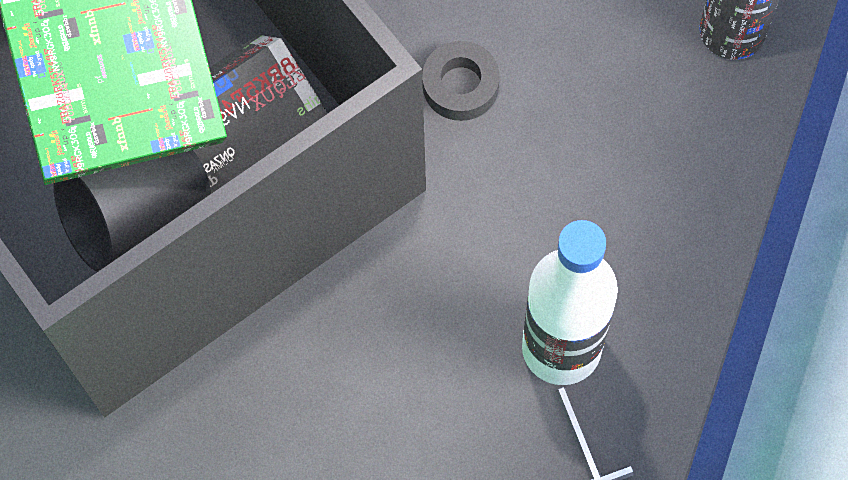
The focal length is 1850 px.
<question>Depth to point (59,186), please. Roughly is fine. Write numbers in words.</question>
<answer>One hundred thirty-one centimetres</answer>
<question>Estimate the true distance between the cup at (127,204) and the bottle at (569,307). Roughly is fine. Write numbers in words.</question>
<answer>Thirty-one centimetres</answer>
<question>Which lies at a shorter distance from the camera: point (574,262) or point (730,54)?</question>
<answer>Point (574,262)</answer>
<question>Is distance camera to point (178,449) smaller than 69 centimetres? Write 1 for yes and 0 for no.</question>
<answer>0</answer>
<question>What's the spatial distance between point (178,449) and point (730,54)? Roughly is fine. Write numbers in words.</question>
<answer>Fifty-three centimetres</answer>
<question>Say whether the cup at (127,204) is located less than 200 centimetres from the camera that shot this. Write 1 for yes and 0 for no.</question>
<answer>1</answer>
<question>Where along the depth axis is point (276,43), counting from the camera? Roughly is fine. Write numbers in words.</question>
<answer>One hundred thirty-seven centimetres</answer>
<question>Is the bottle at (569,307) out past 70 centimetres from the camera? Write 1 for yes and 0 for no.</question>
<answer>1</answer>
